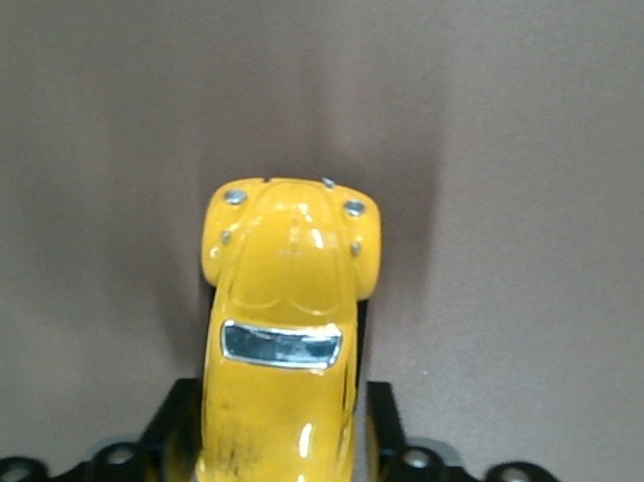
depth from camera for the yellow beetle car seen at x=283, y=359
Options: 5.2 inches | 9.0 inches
5.2 inches
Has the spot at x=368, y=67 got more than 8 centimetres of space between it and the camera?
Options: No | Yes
Yes
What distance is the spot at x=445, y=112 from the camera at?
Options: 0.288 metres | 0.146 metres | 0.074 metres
0.146 metres
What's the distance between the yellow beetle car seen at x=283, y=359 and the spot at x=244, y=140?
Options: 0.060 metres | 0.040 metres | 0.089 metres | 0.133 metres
0.060 metres
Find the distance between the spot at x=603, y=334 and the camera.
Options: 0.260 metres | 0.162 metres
0.162 metres
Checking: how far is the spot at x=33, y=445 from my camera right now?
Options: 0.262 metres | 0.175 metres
0.175 metres
